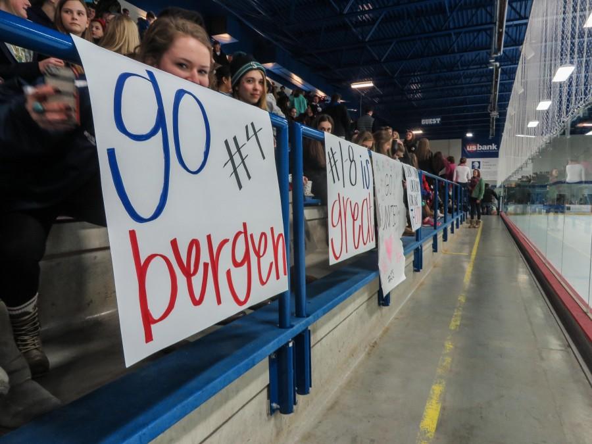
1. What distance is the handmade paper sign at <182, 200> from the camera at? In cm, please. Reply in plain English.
Somewhere near 96.7 cm.
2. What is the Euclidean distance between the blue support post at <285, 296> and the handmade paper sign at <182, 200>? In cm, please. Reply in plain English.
Straight line: 56.5 cm.
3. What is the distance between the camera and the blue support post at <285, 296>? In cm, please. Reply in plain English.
The camera is 141.5 cm from the blue support post at <285, 296>.
